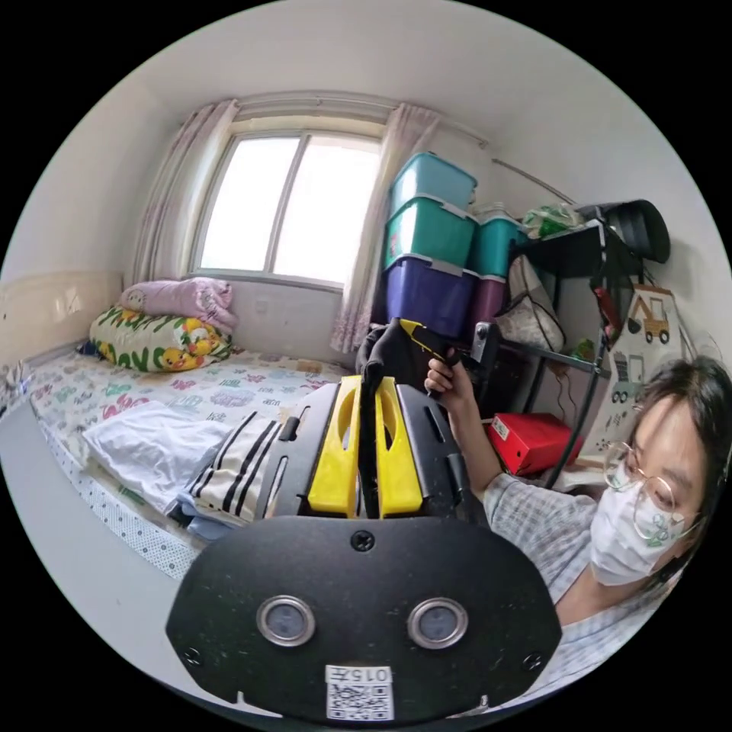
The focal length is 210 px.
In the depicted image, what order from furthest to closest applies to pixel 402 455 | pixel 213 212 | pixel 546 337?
pixel 213 212 > pixel 546 337 > pixel 402 455

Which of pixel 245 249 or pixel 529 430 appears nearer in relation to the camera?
pixel 529 430

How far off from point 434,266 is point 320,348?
1.05 meters

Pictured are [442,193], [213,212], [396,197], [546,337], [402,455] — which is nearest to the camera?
[402,455]

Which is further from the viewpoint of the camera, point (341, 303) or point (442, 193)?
point (341, 303)

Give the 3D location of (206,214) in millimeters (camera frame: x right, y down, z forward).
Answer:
(-1574, -1538, 1362)

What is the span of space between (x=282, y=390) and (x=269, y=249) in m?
1.35

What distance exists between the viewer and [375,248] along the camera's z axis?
1.33 m

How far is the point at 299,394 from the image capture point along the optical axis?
3.410 feet

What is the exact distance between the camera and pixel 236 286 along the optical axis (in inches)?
56.01

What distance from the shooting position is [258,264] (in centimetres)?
163.6

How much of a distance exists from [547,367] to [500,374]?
351mm

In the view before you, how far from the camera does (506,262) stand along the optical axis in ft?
3.01

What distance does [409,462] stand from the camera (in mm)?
73

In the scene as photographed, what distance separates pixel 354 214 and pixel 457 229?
1.05 m

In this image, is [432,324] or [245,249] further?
[245,249]

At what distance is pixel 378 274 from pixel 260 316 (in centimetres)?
97.7

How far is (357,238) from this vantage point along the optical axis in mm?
1332

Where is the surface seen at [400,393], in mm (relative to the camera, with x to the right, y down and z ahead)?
(16, 11, 106)

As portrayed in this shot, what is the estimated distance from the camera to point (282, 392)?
102.3cm

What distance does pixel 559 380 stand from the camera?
3.113 ft

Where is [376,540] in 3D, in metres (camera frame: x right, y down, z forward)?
(0.002, 0.043, 0.046)

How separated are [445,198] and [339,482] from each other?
1.37m
